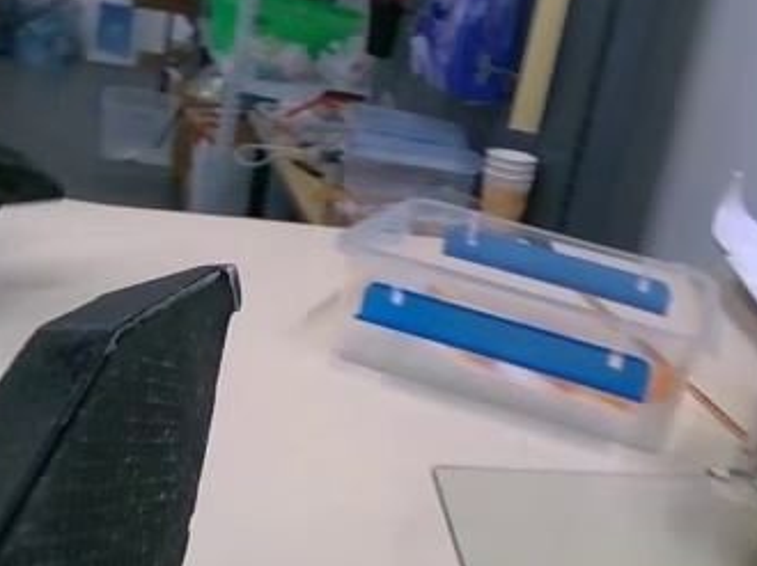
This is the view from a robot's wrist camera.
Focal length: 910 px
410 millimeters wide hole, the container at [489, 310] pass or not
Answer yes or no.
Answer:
Yes.
